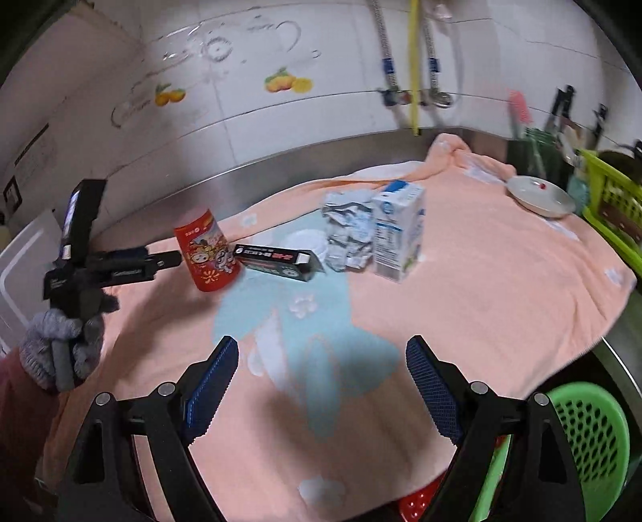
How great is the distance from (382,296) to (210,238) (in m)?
0.227

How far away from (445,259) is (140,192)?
590 millimetres

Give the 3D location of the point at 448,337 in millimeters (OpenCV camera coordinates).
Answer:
(130, 66, 220)

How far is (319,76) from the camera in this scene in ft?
1.319

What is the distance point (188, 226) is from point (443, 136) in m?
0.635

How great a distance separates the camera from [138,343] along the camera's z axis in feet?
0.920

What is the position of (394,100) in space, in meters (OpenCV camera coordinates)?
(0.172, -0.398, 0.450)

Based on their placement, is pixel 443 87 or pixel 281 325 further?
pixel 443 87

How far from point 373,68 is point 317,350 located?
59.1cm

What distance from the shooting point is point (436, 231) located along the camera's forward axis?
0.358 metres

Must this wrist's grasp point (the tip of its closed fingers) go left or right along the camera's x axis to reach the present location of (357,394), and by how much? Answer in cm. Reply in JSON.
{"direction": "right", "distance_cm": 3.2}

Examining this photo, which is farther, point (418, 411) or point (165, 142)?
point (165, 142)

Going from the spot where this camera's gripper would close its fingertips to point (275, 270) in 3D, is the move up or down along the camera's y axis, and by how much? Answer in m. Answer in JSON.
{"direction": "up", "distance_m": 0.039}

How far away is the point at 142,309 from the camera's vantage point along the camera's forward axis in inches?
13.27

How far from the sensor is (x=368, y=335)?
245mm

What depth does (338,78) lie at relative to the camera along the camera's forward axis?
0.415m

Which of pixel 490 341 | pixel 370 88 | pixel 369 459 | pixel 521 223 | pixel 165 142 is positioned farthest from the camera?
pixel 370 88

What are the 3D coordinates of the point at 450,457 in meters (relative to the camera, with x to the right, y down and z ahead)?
(0.105, 0.148, 0.136)

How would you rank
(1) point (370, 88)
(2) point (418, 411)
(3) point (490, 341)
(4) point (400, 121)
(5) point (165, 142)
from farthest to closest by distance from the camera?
(4) point (400, 121) > (1) point (370, 88) > (5) point (165, 142) > (3) point (490, 341) > (2) point (418, 411)

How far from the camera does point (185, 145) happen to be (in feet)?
1.308

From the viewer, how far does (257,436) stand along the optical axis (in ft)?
0.586

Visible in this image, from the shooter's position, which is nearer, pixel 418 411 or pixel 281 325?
pixel 418 411

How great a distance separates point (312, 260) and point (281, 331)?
9.4 centimetres

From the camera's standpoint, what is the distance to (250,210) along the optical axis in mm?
480

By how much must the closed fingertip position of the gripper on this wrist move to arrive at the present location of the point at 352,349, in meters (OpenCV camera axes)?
(0.031, 0.040, 0.107)

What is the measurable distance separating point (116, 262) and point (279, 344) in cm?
18.7

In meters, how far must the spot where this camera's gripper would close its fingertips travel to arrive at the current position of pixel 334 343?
0.123
